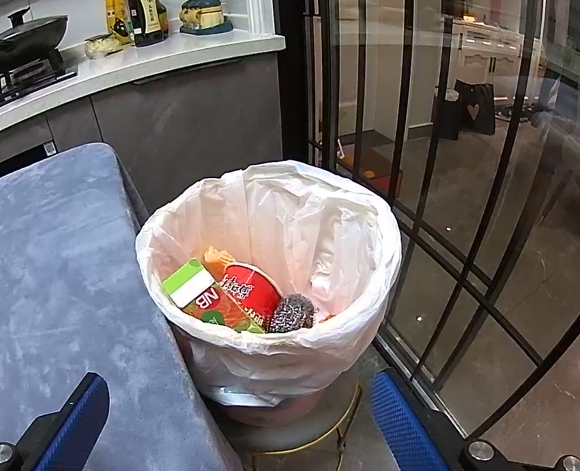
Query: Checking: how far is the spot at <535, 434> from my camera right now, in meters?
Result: 0.817 meters
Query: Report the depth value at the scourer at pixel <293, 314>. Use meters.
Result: 0.394 meters
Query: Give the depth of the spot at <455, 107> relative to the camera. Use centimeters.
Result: 59.2 centimeters
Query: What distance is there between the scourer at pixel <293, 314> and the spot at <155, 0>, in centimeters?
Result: 106.4 centimeters
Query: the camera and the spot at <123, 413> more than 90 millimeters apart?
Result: Yes
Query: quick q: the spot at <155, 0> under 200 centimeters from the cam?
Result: Yes
